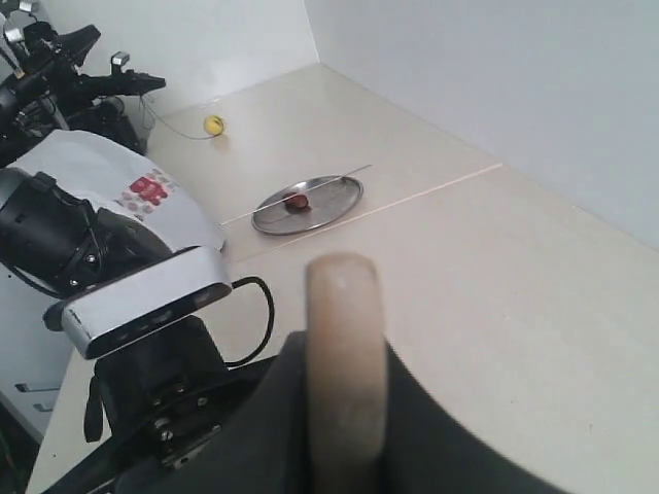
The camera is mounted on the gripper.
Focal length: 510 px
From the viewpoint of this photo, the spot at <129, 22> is 1733 mm away.
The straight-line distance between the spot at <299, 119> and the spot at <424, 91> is 435 mm.
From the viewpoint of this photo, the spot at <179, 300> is 253 mm away.
